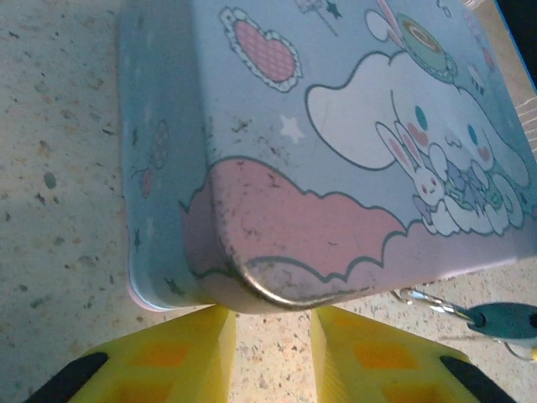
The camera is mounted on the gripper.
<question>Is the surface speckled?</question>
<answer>Yes, it is speckled.</answer>
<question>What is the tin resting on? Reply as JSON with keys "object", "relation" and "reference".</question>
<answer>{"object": "tin", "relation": "on", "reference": "speckled surface"}</answer>
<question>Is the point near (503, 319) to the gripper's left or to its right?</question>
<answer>right</answer>
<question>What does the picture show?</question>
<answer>A worn pastel blue and pink tin with cartoon characters sits on a speckled surface, with yellow gripper fingers in front of it and a dark green tag on a metal clasp nearby.</answer>
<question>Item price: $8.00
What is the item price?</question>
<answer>The item price is $8.00.</answer>
